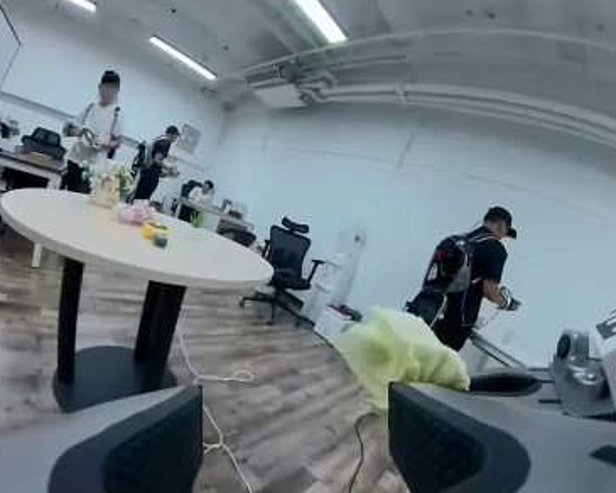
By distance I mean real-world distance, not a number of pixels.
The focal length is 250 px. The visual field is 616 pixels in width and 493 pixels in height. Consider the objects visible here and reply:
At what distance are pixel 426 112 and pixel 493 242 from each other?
7.744 feet

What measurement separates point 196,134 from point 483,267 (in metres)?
5.909

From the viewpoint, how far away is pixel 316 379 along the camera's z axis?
1.767m

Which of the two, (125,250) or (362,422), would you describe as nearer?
(125,250)

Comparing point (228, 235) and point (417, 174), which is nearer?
point (417, 174)

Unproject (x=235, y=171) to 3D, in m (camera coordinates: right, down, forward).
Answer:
(-1.484, -1.566, 5.089)

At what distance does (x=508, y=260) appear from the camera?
2.162 m

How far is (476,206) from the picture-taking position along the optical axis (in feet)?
8.155

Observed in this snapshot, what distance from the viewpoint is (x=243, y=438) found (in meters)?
0.963

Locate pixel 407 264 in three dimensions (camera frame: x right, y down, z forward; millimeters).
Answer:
(1117, 190, 2771)

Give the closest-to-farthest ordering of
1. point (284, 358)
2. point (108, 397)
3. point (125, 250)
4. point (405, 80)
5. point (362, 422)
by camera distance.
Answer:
point (125, 250) → point (108, 397) → point (362, 422) → point (284, 358) → point (405, 80)

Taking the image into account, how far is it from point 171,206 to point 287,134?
291.9cm

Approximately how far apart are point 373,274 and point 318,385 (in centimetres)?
161.5

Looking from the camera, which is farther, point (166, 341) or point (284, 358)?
point (284, 358)

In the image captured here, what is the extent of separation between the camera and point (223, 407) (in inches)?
43.57

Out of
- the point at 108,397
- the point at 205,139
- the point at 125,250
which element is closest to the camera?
the point at 125,250

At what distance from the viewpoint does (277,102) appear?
436.2 cm

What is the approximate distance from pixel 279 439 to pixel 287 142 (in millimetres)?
4366

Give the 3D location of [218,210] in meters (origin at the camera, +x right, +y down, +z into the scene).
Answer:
(-1.573, -0.655, 4.361)

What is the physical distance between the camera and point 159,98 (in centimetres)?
440.7

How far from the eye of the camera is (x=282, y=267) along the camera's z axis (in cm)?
301.3

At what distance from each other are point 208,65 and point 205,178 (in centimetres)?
249.5

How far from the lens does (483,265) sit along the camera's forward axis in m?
1.534
